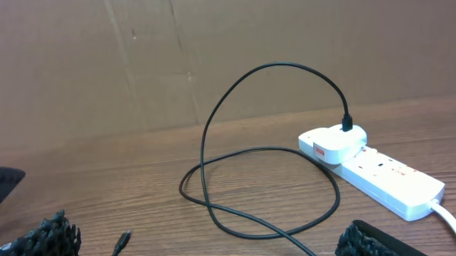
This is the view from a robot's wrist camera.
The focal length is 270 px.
Distance the end effector must still advance to draw level with the socket located at (385, 178) (centimetres)? A rough figure will do. Format: JSON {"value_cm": 21}
Is the socket located at (385, 178) right of the gripper or left of it? Format: JSON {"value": "right"}
